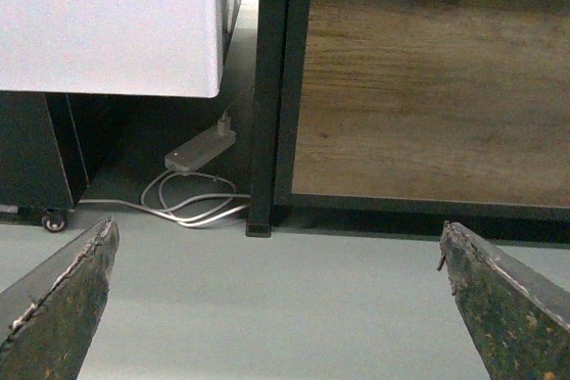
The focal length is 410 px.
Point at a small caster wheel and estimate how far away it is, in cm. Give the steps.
Location: (55, 222)
Opposite edges: (41, 222), (66, 222)
Size in the image = 66 - 41 = 25 px
Physical size ≈ 5.4 cm
Distance = focal length * physical size / size in the image = 410 * 5.4 / 25 = 88.6 cm
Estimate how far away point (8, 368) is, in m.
0.062
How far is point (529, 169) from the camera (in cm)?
73.6
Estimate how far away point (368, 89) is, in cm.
67.7
